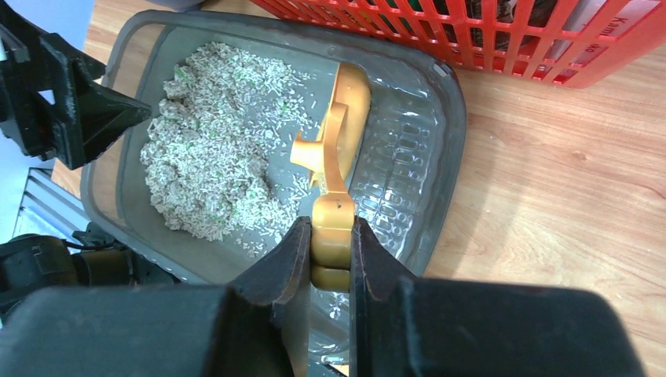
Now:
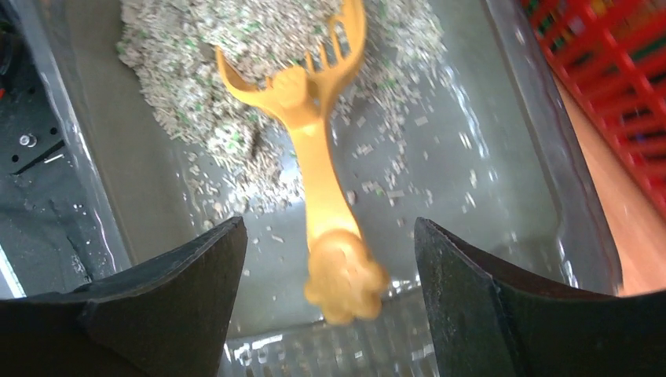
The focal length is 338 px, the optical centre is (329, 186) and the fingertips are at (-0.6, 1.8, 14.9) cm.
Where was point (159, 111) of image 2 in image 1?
[207, 235]
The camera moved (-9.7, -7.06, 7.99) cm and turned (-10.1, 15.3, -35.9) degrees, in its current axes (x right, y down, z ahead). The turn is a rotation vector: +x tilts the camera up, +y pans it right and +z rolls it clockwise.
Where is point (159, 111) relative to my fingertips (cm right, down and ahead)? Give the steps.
Match in image 1: (207, 235)
Lens distortion: small
Corrected for the turn = (207, 235) rotated by (10.1, -15.3, 35.9) degrees = (108, 57)
Disparity in y = 57 - 111 = -54 px
Pixels from centre = 57 - 186 = -129 px
Depth = (focal length · move down - pixels from centre · move ahead) / disparity = (338 · (-7.06) - (-129) · 7.99) / (-54) = (-2386.28 - (-1030.71)) / (-54) = -1355.57 / (-54) = 25.1 cm
Right of the camera ≈ -12.7 cm
Down from the camera ≈ -5.7 cm
From the fingertips = (right, down, depth) - fingertips = (-12.7, -5.7, 25.1) - (-0.6, 1.8, 14.9) = (-12.1, -7.5, 10.2) cm
Between the fingers? no
